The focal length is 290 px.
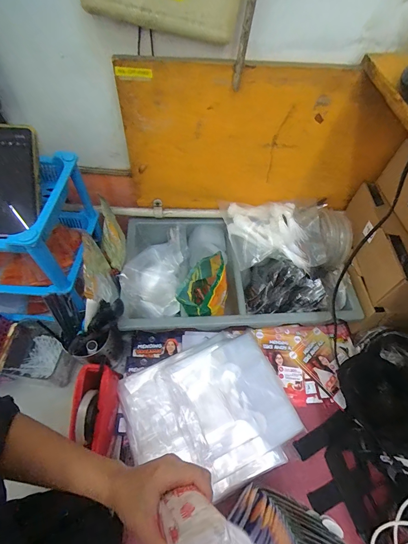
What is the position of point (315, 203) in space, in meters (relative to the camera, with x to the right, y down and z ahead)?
(0.264, -0.163, 0.688)

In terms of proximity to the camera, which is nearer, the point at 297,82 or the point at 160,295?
the point at 297,82

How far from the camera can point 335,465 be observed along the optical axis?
1.745 ft

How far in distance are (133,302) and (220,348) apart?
0.651ft

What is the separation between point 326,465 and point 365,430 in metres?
0.096

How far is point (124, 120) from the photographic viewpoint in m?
0.520

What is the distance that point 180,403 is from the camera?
0.512m

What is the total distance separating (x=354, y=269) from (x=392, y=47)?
15.78 inches

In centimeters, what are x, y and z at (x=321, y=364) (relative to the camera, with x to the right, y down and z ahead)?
(25.1, 19.8, 62.1)

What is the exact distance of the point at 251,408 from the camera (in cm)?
52.8

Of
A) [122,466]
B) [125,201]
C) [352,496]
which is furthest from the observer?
[125,201]

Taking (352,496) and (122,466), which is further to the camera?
(352,496)

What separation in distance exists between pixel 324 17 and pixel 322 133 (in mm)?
174

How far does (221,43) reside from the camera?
46.5cm

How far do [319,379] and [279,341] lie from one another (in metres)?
0.108

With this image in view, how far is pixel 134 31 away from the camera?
513mm

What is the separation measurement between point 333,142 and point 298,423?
0.549 metres

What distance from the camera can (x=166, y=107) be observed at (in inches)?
19.79

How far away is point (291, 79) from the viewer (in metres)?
0.491

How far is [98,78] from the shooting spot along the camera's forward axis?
59.3 centimetres

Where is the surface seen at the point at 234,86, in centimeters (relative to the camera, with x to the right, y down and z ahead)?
(5.0, -30.2, 47.3)

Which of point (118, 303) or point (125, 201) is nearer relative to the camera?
point (118, 303)

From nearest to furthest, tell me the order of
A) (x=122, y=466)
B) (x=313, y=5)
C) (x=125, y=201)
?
(x=122, y=466) → (x=313, y=5) → (x=125, y=201)
